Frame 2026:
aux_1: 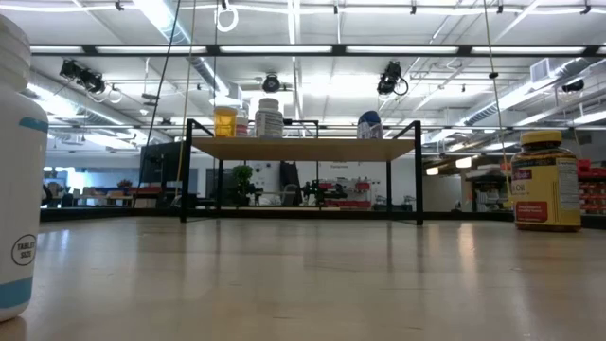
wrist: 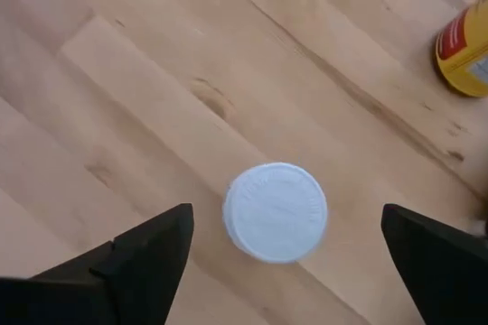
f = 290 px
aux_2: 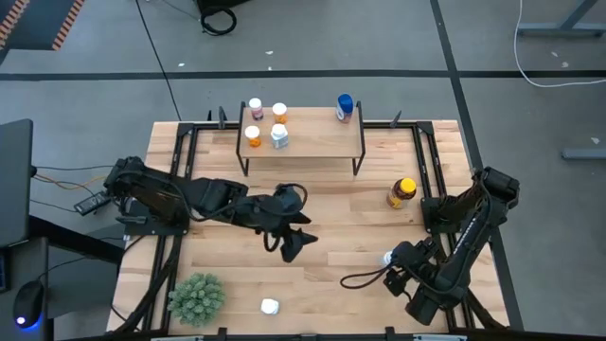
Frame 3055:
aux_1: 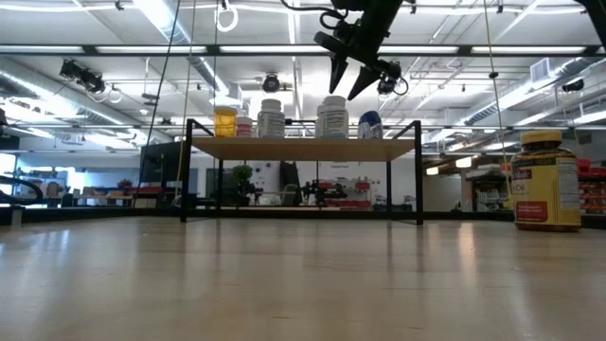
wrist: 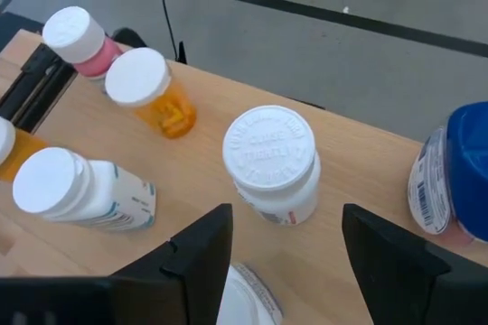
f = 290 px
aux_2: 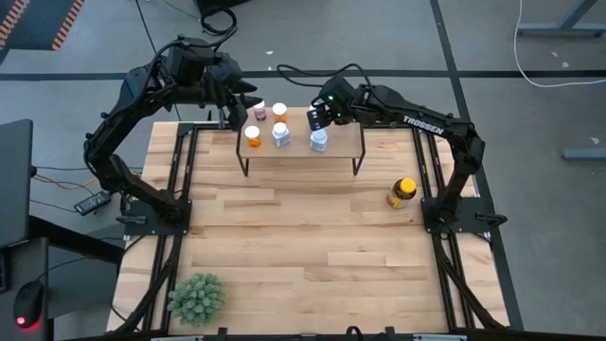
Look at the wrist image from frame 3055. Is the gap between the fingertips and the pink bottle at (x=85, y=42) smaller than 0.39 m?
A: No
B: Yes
B: Yes
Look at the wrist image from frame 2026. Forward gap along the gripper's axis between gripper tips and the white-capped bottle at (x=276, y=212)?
0.014 m
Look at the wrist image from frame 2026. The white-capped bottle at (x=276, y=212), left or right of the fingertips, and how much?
0.005 m left
